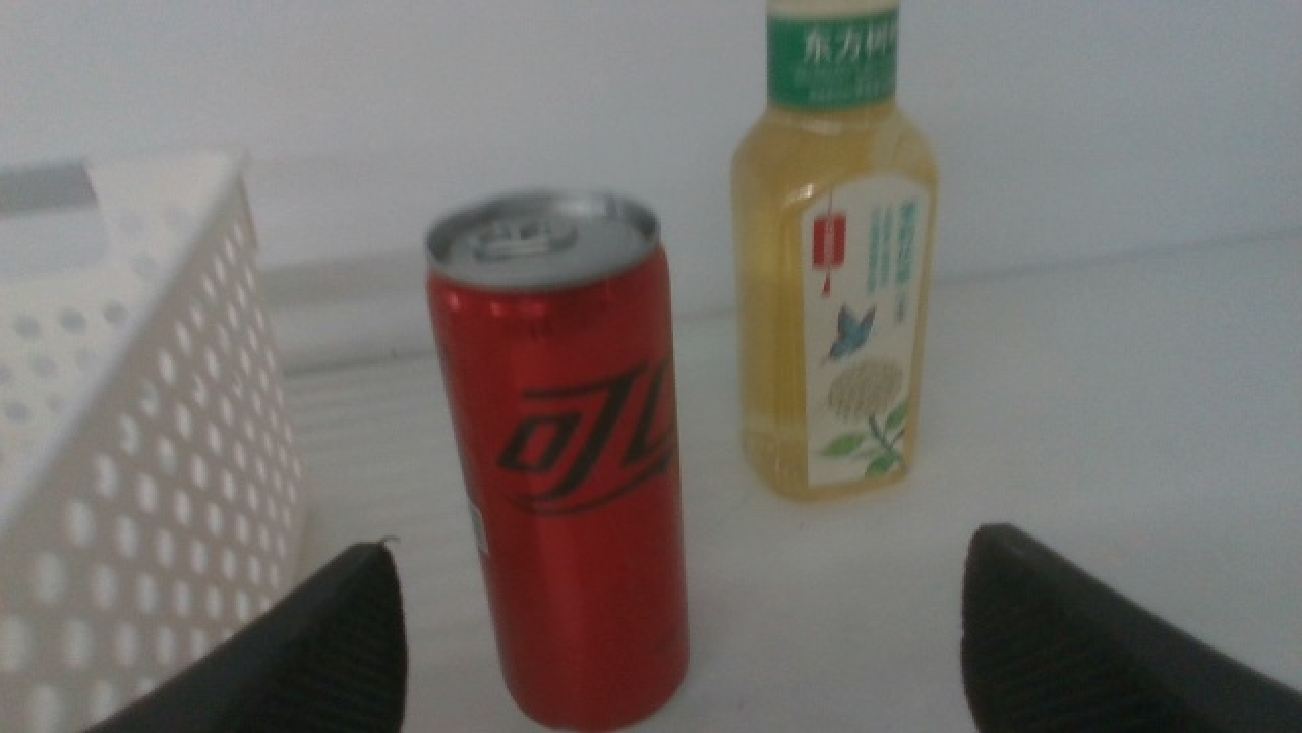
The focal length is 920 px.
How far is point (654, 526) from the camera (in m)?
0.238
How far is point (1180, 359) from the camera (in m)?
0.436
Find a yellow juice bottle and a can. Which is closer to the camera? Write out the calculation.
Yellow juice bottle: pixel (841, 275), depth ≈ 30.4 cm
Can: pixel (562, 522), depth ≈ 22.2 cm
Depths: 22.2 < 30.4
Closer: can
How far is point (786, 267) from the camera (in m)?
0.305
